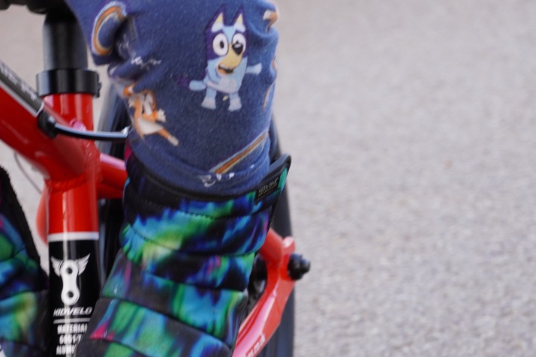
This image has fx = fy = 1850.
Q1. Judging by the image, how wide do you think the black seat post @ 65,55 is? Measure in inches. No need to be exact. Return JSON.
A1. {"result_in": 1}

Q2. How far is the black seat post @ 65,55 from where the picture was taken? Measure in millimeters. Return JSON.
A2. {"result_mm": 1007}

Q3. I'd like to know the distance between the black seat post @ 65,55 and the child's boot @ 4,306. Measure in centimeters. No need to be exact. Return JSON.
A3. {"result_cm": 14}

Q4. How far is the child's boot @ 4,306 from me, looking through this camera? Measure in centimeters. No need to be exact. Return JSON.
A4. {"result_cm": 100}

